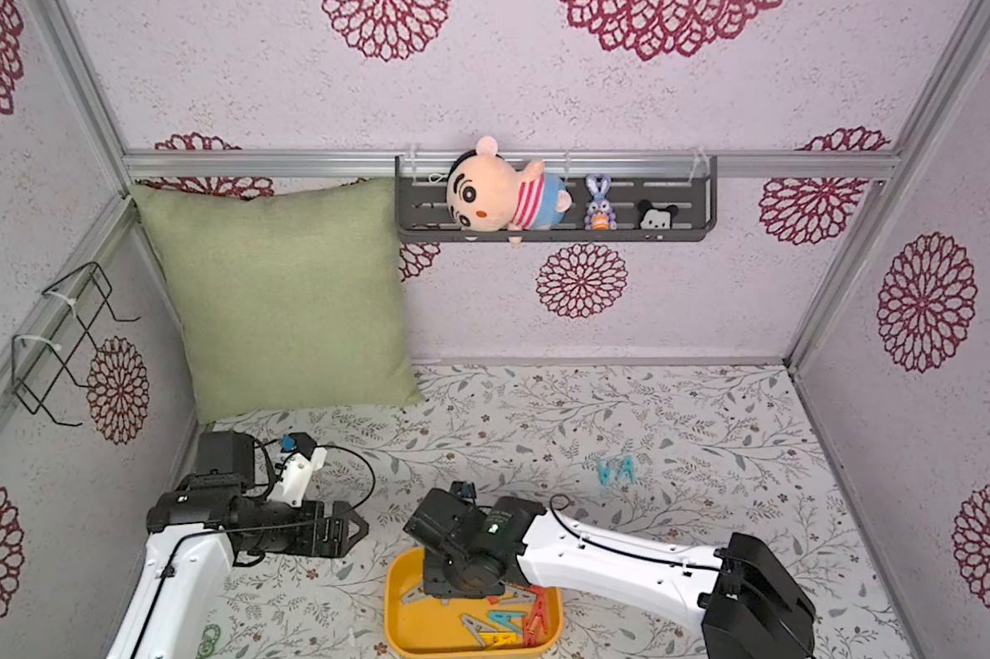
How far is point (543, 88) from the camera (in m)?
0.890
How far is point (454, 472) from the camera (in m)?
1.079
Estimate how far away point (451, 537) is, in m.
0.653
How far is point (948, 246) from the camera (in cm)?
89.1
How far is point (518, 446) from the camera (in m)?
1.115
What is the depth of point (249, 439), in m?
0.686
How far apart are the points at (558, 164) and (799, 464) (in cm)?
66.0
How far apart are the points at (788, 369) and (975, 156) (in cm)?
49.1
